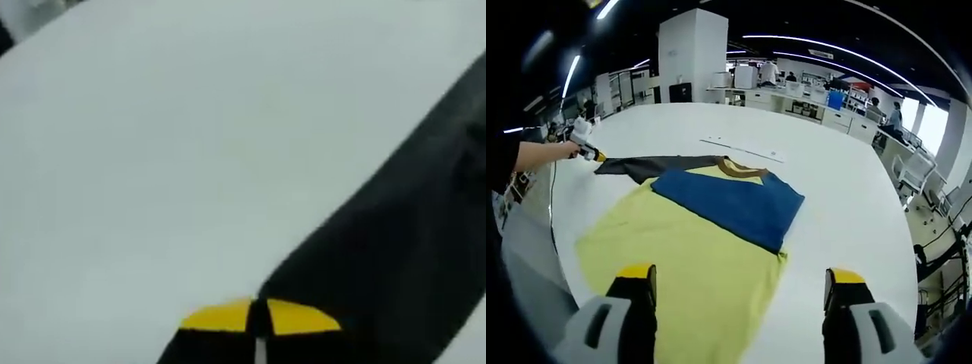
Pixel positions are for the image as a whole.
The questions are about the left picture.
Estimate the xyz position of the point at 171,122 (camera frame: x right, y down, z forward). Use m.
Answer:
(-0.054, -0.044, 0.213)

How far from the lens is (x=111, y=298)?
0.476 feet

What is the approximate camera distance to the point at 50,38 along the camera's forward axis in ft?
1.698

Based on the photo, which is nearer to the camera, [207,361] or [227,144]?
[207,361]

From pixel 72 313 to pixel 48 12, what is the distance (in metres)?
2.547

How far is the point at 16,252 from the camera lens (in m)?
0.182

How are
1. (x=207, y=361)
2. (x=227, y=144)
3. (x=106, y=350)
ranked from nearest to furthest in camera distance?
(x=207, y=361) → (x=106, y=350) → (x=227, y=144)

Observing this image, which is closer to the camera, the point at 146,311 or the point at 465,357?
the point at 465,357

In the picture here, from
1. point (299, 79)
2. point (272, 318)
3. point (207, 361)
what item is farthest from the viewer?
point (299, 79)

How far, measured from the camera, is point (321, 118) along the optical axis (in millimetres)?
181

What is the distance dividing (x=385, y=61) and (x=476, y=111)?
3.30 inches

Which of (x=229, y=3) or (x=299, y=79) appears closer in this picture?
(x=299, y=79)

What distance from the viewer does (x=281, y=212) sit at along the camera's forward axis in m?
0.151

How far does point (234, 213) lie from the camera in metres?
0.157

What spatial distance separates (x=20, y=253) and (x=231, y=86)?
218 millimetres

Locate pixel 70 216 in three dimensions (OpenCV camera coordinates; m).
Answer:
(-0.126, 0.025, 0.187)

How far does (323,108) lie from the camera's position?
0.608ft

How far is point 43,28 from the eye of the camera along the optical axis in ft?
2.090

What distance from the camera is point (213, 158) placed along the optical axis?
18.3 cm

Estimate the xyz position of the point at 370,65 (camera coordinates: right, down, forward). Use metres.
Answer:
(0.098, -0.090, 0.201)

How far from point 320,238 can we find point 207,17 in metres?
0.300

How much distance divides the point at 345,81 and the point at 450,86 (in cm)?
8.3

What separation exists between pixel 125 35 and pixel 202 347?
40.5cm
